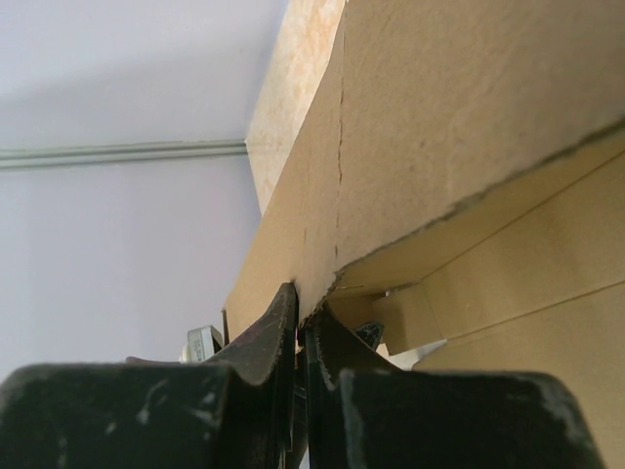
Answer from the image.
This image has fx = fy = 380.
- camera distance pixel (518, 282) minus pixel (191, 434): 24.2 cm.
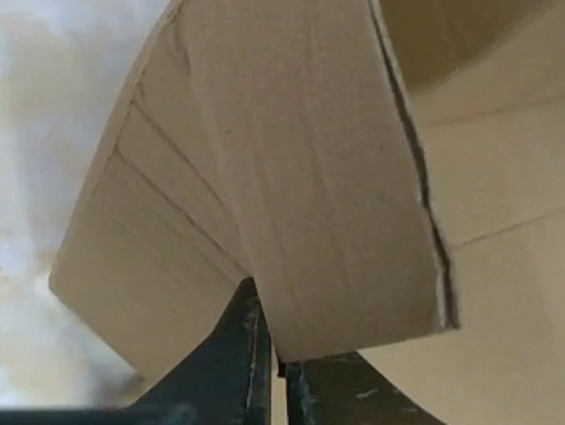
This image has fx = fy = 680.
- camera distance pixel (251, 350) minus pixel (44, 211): -12.8 cm.
